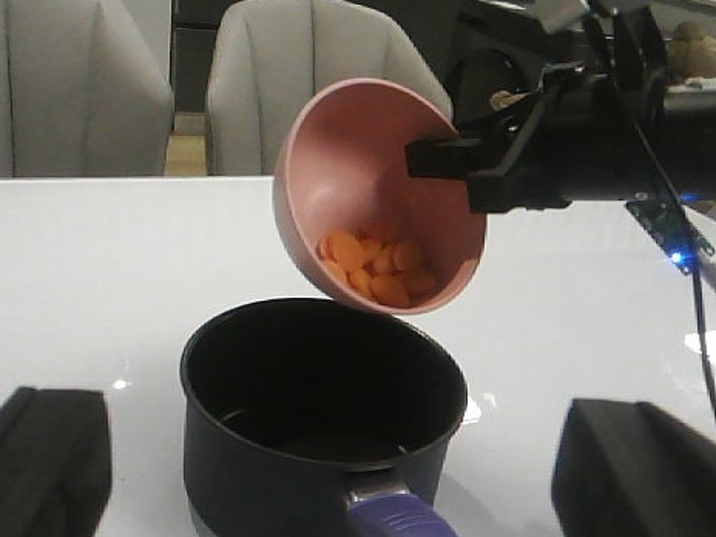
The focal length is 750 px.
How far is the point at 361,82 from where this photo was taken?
42.0cm

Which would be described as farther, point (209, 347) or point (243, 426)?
point (243, 426)

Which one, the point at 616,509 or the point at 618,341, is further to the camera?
the point at 618,341

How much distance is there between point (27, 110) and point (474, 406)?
3.288 ft

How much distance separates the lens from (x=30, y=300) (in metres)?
0.63

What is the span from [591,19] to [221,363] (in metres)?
0.30

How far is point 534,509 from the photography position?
493mm

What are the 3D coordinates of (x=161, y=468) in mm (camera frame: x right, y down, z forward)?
(-124, 125, 473)

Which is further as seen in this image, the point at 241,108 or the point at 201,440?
the point at 241,108

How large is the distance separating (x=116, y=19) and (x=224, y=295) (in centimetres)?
77.3

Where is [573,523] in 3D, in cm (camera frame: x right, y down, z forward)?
(2.9, 3.5, 10.5)

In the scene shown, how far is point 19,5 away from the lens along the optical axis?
4.021 ft

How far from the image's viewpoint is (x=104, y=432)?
4.09 inches

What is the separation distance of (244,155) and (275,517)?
1.00m

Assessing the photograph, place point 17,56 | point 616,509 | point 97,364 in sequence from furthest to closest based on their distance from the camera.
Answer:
point 17,56
point 97,364
point 616,509

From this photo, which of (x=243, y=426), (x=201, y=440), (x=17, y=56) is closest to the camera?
(x=201, y=440)

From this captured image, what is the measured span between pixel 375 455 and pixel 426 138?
0.698ft

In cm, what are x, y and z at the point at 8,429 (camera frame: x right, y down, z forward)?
(-4.3, 2.0, 9.2)

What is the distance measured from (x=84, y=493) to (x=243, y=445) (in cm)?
29.4

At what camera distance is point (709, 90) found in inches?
14.54

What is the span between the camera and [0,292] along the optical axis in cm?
63.5

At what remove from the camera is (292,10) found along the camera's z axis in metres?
1.39

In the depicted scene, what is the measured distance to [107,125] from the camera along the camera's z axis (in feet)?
4.13
